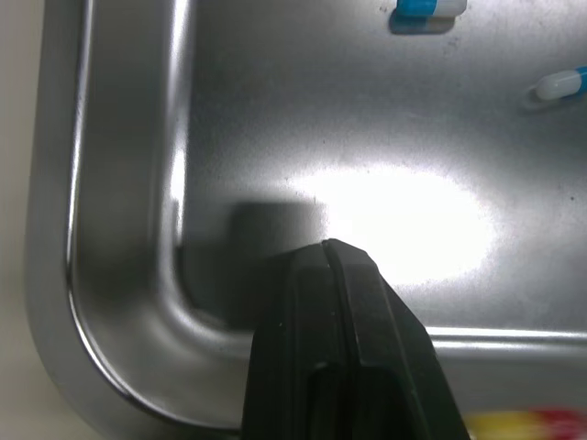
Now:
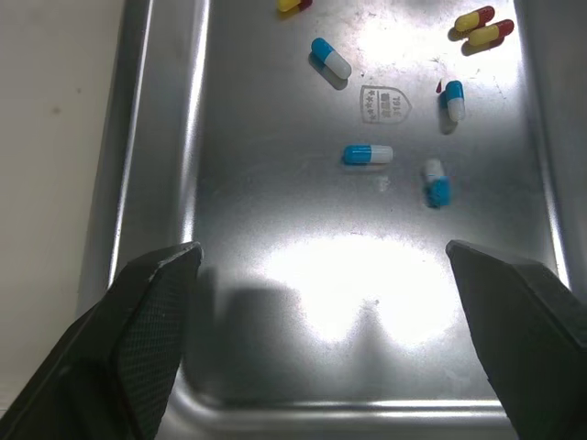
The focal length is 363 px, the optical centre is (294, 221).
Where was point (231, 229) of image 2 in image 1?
[241, 105]
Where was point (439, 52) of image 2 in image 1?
out of view
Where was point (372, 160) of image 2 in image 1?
[437, 13]
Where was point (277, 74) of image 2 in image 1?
out of view
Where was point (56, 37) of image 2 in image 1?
out of view
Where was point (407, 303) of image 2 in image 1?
[473, 208]
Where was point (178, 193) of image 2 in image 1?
[168, 55]
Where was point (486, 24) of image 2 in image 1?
out of view
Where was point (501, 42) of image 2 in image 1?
out of view
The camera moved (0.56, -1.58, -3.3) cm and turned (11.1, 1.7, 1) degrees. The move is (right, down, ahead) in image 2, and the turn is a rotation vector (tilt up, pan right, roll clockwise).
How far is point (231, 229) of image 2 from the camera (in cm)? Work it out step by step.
In image 1: (241, 105)
Lens distortion: small
With the camera's turn undone = (241, 105) rotated by (-11.1, -1.7, -1) degrees = (231, 179)
Disparity in y = 179 - 229 = -50 px
Pixels from centre = 179 - 221 = -42 px
Depth = (focal length × move down - pixels from centre × move ahead) / disparity = (363 × (-1.58) - (-42) × (-3.3)) / (-50) = (-573.54 - 138.6) / (-50) = -712.14 / (-50) = 14.2 cm
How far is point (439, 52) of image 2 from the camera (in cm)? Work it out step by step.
In image 1: out of view, so can't triangulate
Depth ≈ 16.9 cm
